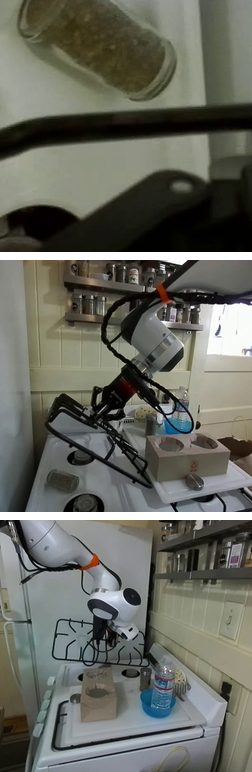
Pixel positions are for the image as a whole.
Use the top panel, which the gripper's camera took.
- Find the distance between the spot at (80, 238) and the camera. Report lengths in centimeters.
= 10.8
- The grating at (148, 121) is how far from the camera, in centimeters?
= 14.8
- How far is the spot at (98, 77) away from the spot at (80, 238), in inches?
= 9.4
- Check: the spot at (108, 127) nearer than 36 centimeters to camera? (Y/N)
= Y.
